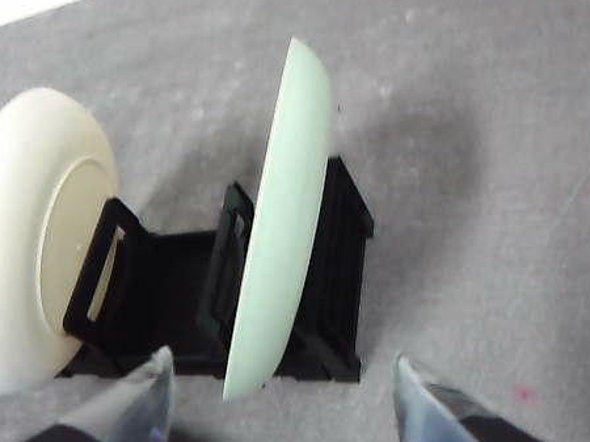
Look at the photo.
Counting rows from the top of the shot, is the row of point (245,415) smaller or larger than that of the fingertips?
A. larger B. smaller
A
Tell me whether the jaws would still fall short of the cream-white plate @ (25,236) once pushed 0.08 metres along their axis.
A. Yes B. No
A
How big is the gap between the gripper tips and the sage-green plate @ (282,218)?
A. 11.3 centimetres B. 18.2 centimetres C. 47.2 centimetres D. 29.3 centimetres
A
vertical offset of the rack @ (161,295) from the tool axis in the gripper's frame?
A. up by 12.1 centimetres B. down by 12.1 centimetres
B
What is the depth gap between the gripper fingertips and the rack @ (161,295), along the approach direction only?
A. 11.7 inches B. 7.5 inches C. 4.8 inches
A
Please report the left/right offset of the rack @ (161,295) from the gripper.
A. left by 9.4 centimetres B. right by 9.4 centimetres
A
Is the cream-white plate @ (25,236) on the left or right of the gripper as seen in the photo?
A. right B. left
B
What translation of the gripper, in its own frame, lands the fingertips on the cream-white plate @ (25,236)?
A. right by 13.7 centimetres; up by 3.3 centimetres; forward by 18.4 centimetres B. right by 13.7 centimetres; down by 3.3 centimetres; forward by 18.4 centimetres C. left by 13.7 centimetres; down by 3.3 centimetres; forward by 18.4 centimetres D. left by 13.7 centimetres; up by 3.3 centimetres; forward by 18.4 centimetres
C
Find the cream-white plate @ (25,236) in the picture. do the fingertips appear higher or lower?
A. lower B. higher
A
